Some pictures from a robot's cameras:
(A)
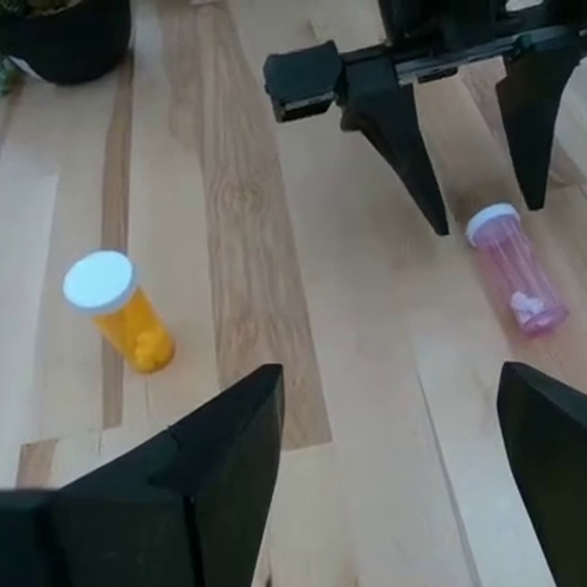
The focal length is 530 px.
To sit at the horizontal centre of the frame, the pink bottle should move left.
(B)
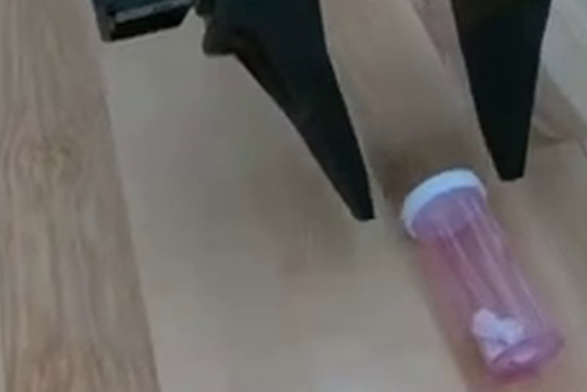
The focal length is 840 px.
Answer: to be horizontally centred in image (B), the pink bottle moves left.
